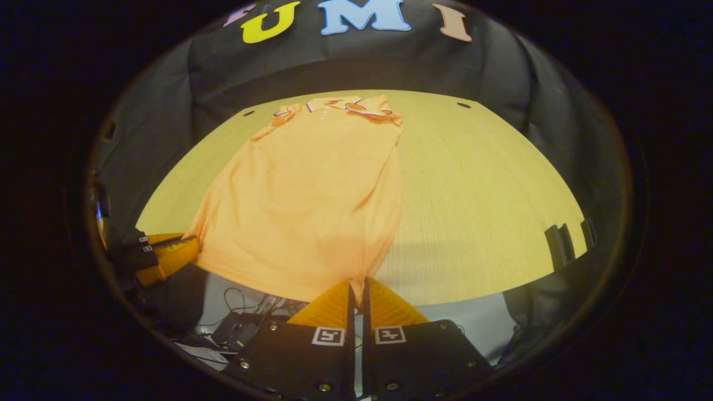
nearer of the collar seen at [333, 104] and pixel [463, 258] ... pixel [463, 258]
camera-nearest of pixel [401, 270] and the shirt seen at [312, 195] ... pixel [401, 270]
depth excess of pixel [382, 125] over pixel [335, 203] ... 4.9 in
